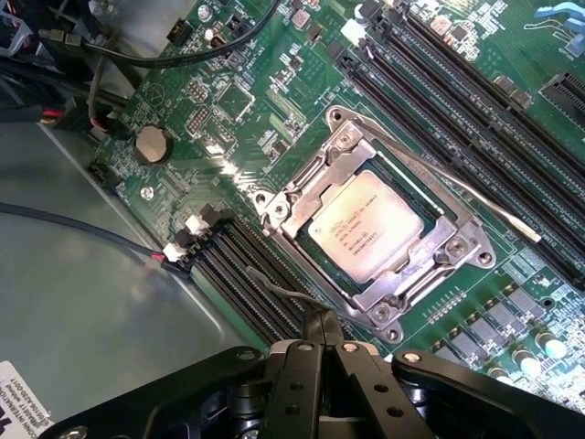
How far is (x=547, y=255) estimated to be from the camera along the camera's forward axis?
15.1 centimetres

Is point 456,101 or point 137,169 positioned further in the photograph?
point 137,169

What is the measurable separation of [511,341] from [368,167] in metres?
0.101

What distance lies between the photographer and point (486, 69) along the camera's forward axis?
0.496 feet

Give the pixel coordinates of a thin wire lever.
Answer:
(275, 287)

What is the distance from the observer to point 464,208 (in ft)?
0.521

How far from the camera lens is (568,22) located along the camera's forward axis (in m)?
0.134

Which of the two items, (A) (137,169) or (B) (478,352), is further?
(A) (137,169)

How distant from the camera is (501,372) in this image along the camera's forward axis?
0.161m

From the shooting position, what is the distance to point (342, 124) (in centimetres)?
16.6

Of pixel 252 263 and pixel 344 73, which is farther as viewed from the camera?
pixel 252 263

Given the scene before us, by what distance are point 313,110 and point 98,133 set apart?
5.45 inches

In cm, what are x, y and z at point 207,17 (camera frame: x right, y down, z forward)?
(-4.3, -10.6, 18.3)

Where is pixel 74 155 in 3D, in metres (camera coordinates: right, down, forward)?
(-0.129, -0.041, 0.212)

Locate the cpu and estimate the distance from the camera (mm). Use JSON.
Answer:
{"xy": [368, 225], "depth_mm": 165}

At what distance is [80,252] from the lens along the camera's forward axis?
0.543 feet

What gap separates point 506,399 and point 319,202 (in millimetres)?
109

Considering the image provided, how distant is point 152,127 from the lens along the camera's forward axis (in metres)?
0.196

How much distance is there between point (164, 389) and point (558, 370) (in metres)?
0.166
